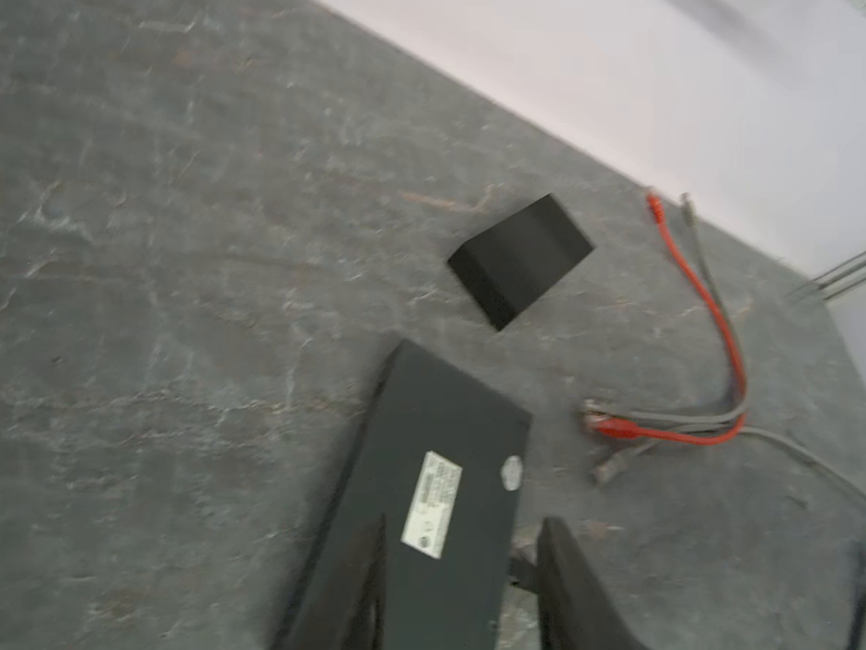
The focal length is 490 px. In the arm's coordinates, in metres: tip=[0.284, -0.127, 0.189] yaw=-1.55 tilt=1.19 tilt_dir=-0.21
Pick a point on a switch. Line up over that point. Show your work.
Switch: at (426, 446)
Where the gripper would land: (245, 628)
Error right in the picture ≈ 0.074 m
Error up in the picture ≈ 0.079 m
Picture right, in the arm's axes = (cos(yaw), sin(yaw)) = (cos(-1.55), sin(-1.55)) = (0.021, -1.000)
Picture up, in the arm's axes = (-sin(yaw), cos(yaw)) = (1.000, 0.021)
Move = error right * picture right + error up * picture up = 0.074 * (0.021, -1.000) + 0.079 * (1.000, 0.021) = (0.081, -0.072) m
Target = tip + move = (0.284, -0.127) + (0.081, -0.072) = (0.365, -0.199) m
Distance to move = sqrt(0.081^2 + (-0.072)^2) = 0.108 m
Already lined up (within 0.02 m)? 0.108 >= 0.02, so no
